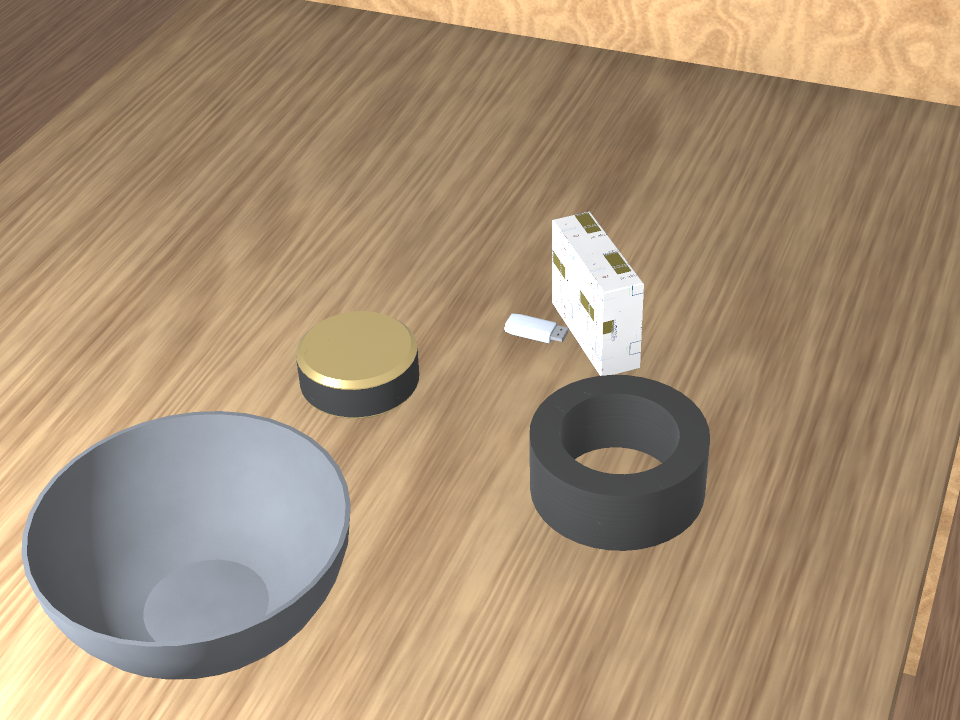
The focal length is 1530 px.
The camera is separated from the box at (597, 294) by 105.0 centimeters.
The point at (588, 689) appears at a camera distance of 87.5 centimeters.
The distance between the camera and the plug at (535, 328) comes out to 111.7 centimeters.
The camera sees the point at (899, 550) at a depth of 95.0 centimeters.
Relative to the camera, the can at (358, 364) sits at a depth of 105.1 centimeters.
